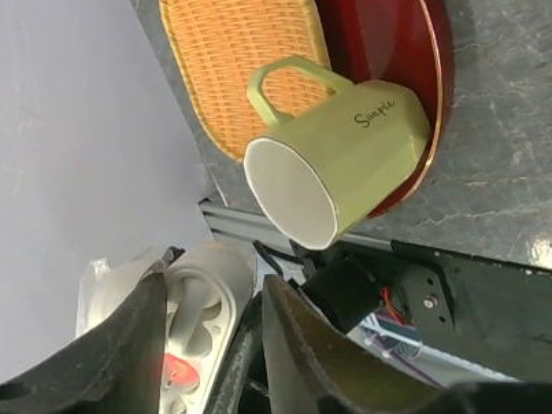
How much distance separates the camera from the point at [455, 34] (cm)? About 33.4 cm.
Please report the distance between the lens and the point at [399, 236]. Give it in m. About 0.477 m.
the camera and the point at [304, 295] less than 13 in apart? No.
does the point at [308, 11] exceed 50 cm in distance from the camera No.
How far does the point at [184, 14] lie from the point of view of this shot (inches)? About 19.3 in.
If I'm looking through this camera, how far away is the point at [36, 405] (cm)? About 6.0 cm.
